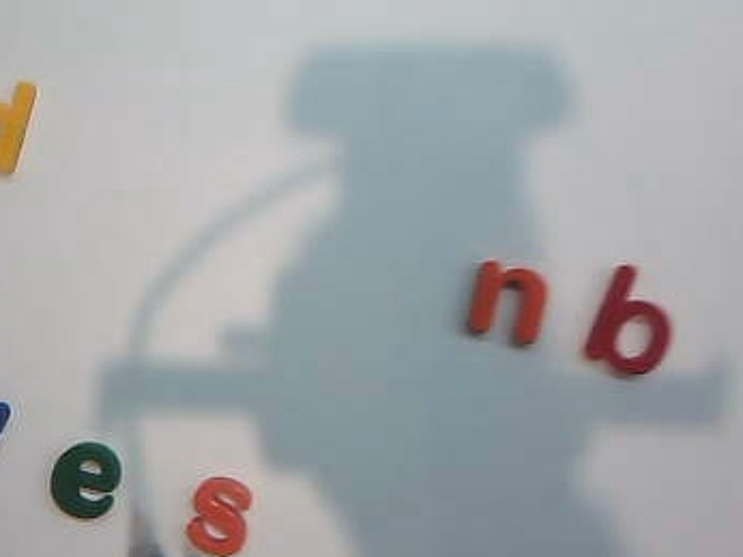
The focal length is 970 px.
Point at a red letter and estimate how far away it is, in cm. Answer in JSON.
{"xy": [600, 347], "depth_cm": 31.3}
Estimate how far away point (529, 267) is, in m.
0.319
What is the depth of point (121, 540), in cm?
32.6
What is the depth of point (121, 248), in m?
0.332
